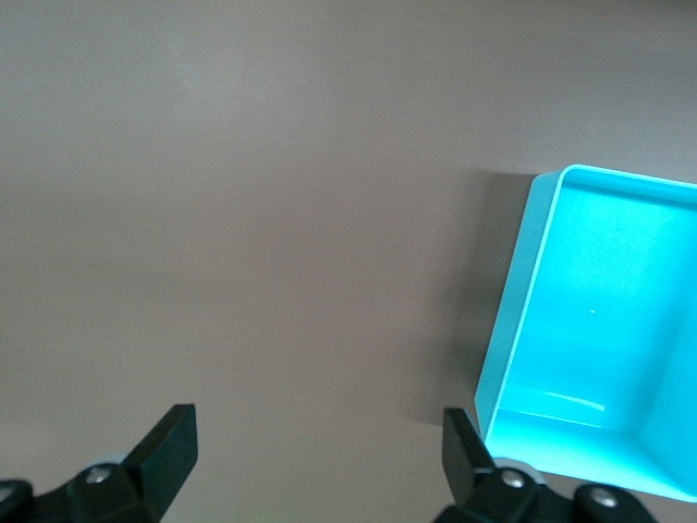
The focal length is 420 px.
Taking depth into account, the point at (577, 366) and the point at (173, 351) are 53.0 cm apart.
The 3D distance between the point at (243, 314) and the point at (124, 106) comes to 29.3 cm.
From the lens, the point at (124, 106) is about 50.5 cm away.
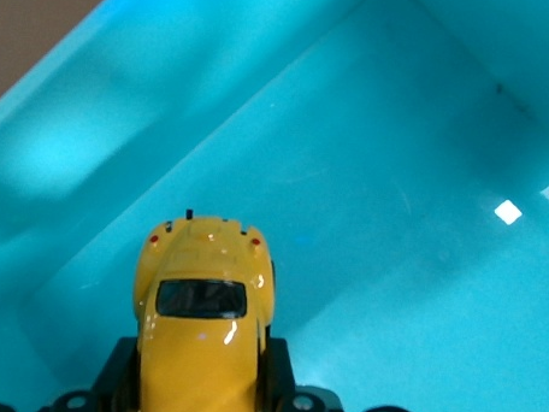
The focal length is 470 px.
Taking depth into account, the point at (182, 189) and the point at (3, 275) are 7.7 cm apart.
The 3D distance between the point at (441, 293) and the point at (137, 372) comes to 12.1 cm.
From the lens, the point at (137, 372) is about 14.1 cm away.
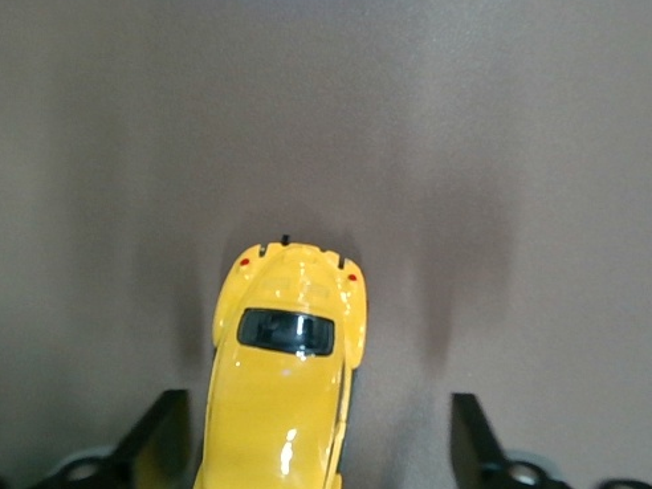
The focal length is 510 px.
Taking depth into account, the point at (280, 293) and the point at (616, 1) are 13.9 cm apart.
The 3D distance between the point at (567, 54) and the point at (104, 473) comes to 17.1 cm.
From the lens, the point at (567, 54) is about 15.7 cm away.
